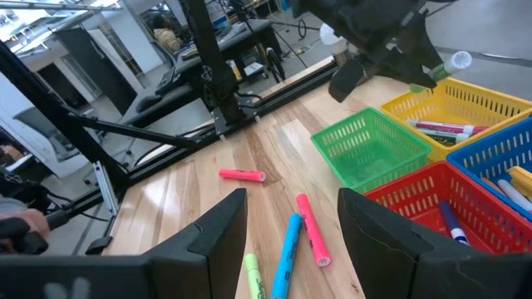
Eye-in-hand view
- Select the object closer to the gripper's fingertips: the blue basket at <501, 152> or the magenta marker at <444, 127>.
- the blue basket
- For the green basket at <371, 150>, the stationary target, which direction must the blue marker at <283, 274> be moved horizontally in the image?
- right
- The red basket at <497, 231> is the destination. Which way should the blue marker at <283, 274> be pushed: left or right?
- right
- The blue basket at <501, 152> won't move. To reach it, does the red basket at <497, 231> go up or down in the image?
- up
